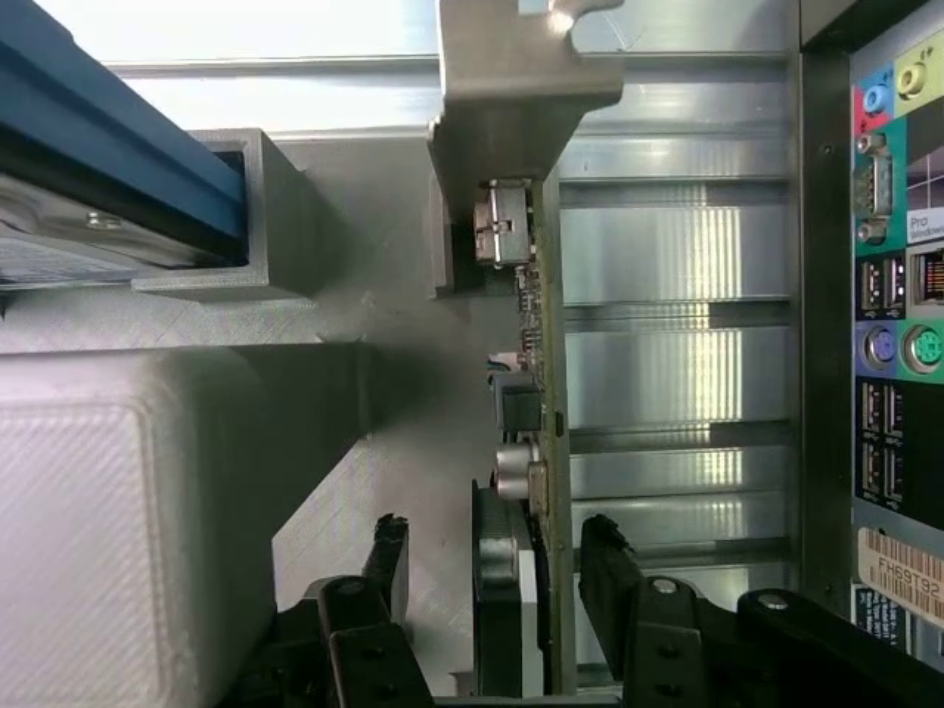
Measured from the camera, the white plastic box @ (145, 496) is 1.6 inches away.
